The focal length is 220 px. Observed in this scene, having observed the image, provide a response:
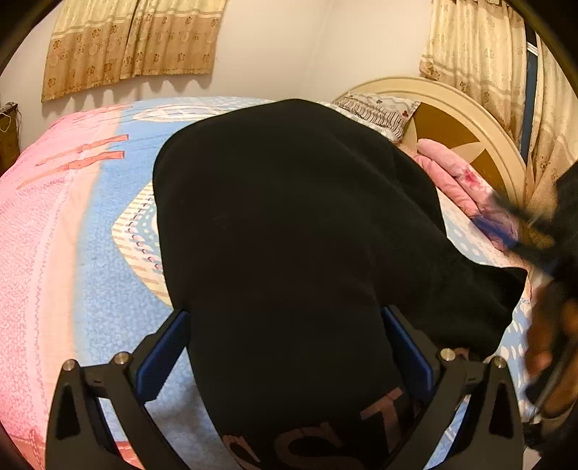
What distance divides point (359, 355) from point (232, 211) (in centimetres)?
9.4

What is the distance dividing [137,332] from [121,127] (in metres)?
0.54

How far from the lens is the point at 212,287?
0.331 feet

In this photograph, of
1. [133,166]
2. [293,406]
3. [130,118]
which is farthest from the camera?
[130,118]

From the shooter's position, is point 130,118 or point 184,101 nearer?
point 130,118

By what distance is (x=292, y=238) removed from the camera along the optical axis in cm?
10.6

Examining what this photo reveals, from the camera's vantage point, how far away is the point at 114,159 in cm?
28.5

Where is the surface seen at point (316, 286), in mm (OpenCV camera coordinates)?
(16, 19, 101)

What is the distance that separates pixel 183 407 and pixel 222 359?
76 mm

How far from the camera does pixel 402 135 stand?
3.489ft

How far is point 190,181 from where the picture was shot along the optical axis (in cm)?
11.7

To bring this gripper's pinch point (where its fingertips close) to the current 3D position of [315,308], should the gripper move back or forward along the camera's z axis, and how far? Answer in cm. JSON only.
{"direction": "back", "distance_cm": 3.3}

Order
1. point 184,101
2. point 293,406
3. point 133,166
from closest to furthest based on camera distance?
1. point 293,406
2. point 133,166
3. point 184,101

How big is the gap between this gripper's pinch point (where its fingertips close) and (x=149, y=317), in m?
0.12

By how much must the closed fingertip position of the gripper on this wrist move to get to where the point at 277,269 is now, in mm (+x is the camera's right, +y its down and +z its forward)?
(-2, -24, -29)

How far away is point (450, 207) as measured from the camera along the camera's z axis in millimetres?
522

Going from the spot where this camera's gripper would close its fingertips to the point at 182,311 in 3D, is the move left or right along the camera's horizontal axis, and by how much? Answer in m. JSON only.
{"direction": "left", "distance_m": 0.051}

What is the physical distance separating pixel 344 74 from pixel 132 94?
1.67 m

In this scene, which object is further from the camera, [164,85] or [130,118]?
[164,85]

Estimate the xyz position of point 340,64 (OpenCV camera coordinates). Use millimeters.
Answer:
(466, -1464, 1300)

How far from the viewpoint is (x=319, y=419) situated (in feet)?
0.25

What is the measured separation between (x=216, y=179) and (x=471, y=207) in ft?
2.56

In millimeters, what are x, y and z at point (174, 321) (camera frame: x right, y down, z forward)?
(-52, 36, 93)

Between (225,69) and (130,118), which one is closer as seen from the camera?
(130,118)

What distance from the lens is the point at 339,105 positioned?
1179 millimetres

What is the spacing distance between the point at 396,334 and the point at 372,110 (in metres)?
1.38

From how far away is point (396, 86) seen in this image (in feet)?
3.26
